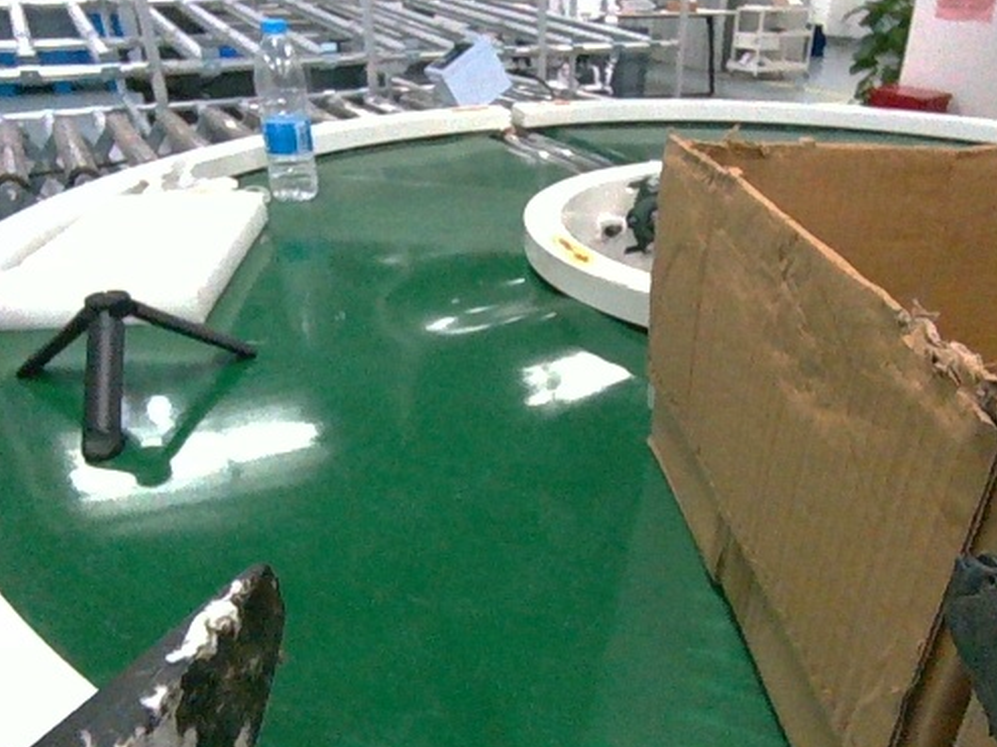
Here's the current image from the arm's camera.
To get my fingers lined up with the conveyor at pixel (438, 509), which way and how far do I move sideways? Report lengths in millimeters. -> My estimate is 78 millimeters left.
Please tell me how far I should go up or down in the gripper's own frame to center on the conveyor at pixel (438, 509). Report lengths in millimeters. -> Shift 230 millimeters down.
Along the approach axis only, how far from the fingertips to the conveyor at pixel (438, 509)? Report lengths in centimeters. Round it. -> Estimated 31 centimeters.
